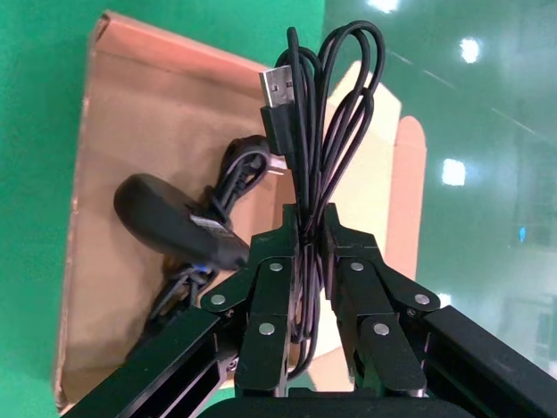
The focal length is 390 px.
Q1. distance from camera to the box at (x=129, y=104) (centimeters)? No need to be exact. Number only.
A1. 27

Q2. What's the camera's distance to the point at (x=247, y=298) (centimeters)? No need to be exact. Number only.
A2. 10

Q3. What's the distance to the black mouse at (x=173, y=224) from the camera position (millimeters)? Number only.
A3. 253

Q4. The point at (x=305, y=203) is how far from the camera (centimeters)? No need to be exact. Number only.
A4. 14

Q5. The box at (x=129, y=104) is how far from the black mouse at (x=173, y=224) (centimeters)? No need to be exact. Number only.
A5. 9

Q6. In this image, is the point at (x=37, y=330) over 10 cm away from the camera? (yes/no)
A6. Yes

